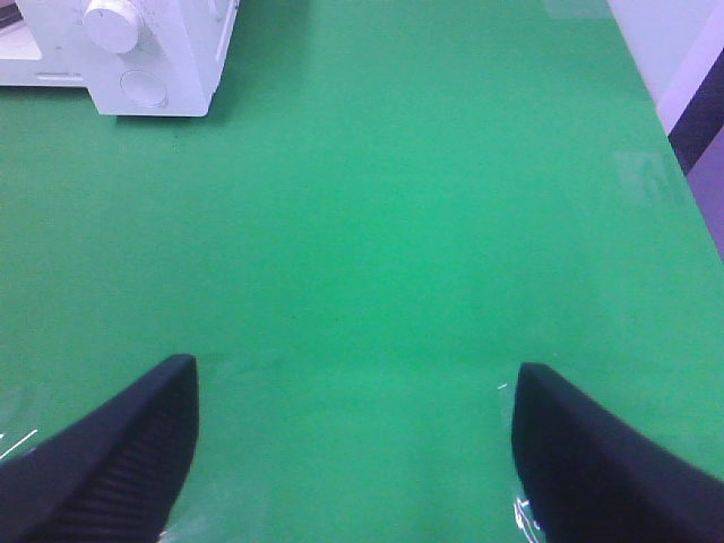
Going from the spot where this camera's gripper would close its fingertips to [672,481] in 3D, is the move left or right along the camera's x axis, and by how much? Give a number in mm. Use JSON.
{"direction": "right", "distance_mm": 42}

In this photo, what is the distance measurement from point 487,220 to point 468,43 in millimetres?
226

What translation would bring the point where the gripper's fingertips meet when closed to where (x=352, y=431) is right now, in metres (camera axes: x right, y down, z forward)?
(-0.006, 0.081, 0.231)

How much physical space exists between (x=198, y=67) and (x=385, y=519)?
34.9 centimetres

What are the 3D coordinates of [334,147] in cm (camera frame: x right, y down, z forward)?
(-2.4, -8.8, 48.7)

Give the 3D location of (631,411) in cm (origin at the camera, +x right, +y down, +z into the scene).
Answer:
(17.2, 10.3, 36.3)

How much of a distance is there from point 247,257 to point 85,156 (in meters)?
0.175

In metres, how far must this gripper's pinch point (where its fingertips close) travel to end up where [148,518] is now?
0.046

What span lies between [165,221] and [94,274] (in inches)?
2.51

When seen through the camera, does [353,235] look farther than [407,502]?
Yes

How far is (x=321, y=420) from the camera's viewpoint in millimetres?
355

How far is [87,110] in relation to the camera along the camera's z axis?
50.6 centimetres

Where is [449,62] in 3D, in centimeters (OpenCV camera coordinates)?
(8.6, -18.4, 55.9)

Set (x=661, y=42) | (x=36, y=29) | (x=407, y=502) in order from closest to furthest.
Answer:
(x=407, y=502) → (x=36, y=29) → (x=661, y=42)

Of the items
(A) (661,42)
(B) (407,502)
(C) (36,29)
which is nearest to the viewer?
(B) (407,502)

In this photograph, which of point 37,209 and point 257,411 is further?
point 37,209

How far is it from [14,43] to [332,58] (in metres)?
0.278

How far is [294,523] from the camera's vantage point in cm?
32.2

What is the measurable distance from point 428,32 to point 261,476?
0.455m

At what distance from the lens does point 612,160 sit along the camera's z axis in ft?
1.608

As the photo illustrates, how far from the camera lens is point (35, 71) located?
0.485 meters

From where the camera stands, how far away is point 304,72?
542 mm

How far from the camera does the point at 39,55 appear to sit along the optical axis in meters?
0.475

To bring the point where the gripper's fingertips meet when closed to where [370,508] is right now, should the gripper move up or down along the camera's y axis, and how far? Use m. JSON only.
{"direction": "down", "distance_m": 0.117}

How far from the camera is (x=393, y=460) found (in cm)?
34.2

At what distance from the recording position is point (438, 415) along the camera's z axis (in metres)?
0.358

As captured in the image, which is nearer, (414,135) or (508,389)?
(508,389)
